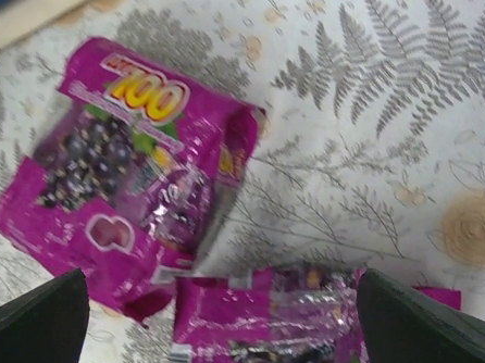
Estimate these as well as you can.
How much distance separates the camera from the magenta bag at (119, 195)?
(a) 43.1 centimetres
(b) 29.5 centimetres
(b) 29.5 centimetres
Must the end effector translate rightward to align with the magenta bag at (119, 195)?
(a) No
(b) Yes
(a) No
